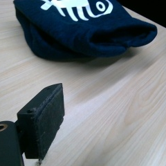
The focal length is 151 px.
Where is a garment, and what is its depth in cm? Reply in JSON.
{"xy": [84, 28], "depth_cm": 19.4}
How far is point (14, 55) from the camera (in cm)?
21.1
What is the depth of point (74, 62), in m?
0.230
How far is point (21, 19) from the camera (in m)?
0.233
